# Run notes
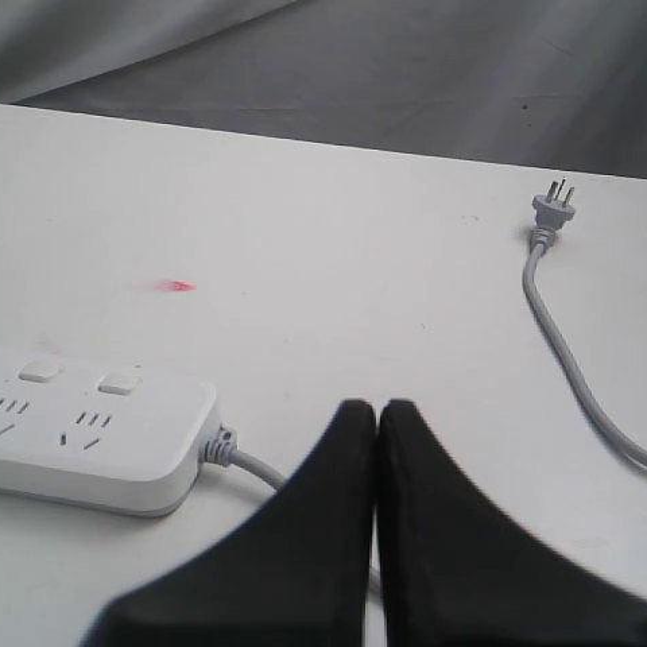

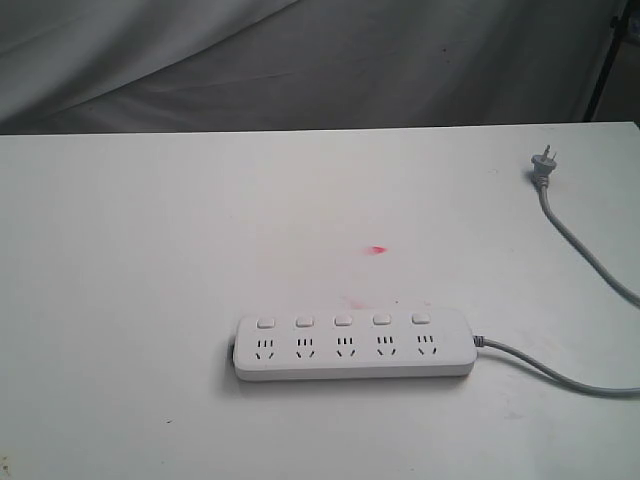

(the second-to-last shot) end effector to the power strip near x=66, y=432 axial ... 161 millimeters
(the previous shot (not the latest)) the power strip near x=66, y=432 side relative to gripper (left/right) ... left
